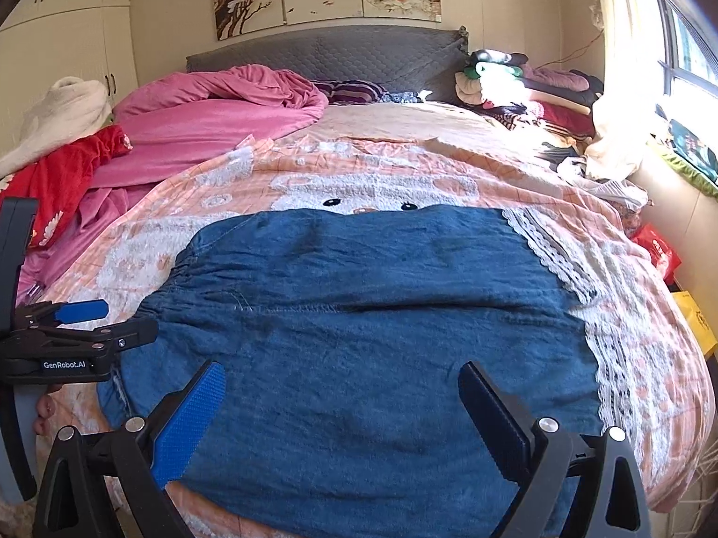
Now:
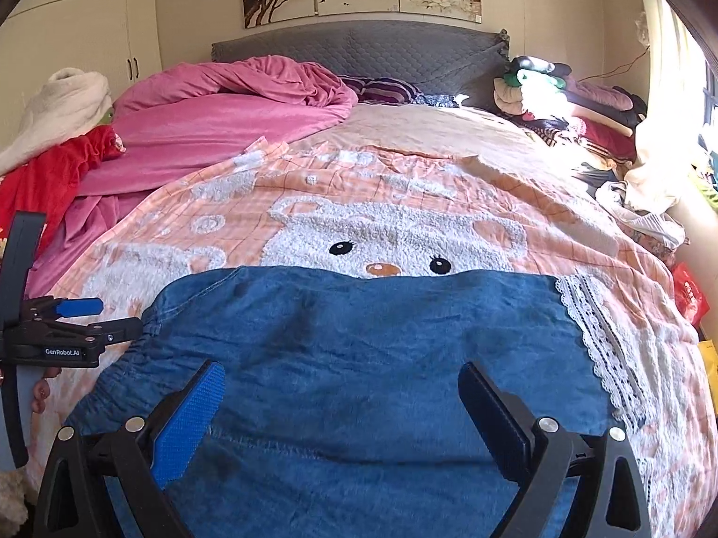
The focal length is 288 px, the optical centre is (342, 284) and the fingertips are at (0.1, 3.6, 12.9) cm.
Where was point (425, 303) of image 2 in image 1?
[399, 221]
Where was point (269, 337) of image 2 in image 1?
[289, 249]
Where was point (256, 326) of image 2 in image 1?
[279, 243]
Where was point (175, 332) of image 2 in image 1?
[209, 262]
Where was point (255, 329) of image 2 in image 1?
[278, 245]
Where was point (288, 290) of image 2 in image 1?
[299, 221]
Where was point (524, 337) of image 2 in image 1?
[477, 241]
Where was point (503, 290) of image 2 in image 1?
[458, 215]
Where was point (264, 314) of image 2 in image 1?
[284, 234]
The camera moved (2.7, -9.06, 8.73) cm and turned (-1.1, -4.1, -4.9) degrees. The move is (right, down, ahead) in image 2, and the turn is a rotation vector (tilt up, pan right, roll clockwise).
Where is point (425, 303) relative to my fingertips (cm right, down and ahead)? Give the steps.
In image 1: (399, 221)
Lens distortion: small
With the camera's turn undone = (399, 221) rotated by (1.1, 4.1, 4.9) degrees = (427, 220)
Shift in y = 220 − 303 = -83 px
Pixels from centre = 220 − 284 = -64 px
Depth = (focal length × move down − pixels from centre × move ahead) ÷ shift = (288 × (-9.06) − (-64) × 8.73) ÷ (-83) = (-2609.28 − (-558.72)) ÷ (-83) = -2050.56 ÷ (-83) = 24.7 cm
Right of the camera ≈ 7.4 cm
Down from the camera ≈ 1.7 cm
Offset = (right, down, depth) − fingertips = (7.4, 1.7, 24.7) − (0.1, 3.6, 12.9) = (7.3, -1.9, 11.8) cm
Is that point where the fingertips would close? no
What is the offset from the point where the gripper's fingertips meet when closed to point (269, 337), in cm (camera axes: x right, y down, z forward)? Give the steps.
In image 1: (289, 249)
Lens distortion: small
With the camera's turn undone = (289, 249) rotated by (1.1, 4.1, 4.9) degrees = (313, 240)
Shift in y = 240 − 337 = -97 px
Pixels from centre = 240 − 284 = -44 px
Depth = (focal length × move down − pixels from centre × move ahead) ÷ shift = (288 × (-9.06) − (-44) × 8.73) ÷ (-97) = (-2609.28 − (-384.12)) ÷ (-97) = -2225.16 ÷ (-97) = 22.9 cm
Right of the camera ≈ -6.1 cm
Down from the camera ≈ 4.5 cm
Offset = (right, down, depth) − fingertips = (-6.1, 4.5, 22.9) − (0.1, 3.6, 12.9) = (-6.2, 0.9, 10.0) cm
Is that point where the fingertips would close? no
